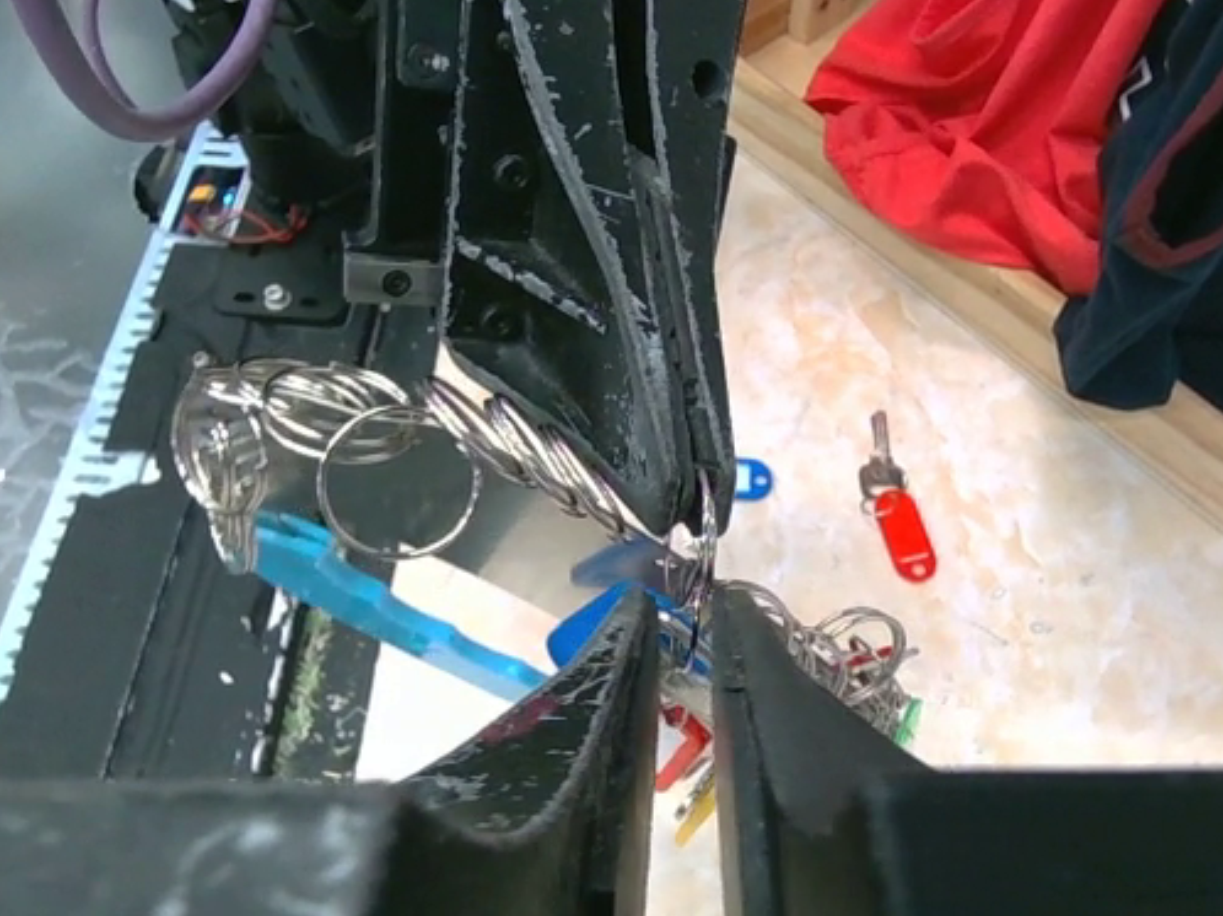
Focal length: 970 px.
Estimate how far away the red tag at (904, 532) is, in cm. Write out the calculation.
Real size ~ 4.9 cm
Edges: (887, 491), (925, 581)
Size in the image = sqrt((925 - 887)**2 + (581 - 491)**2) = 98 px
Depth = focal length * real size / size in the image = 970 * 4.9 / 98 = 48.5 cm
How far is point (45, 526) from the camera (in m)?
0.45
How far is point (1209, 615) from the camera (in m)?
0.47
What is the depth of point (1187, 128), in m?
0.30
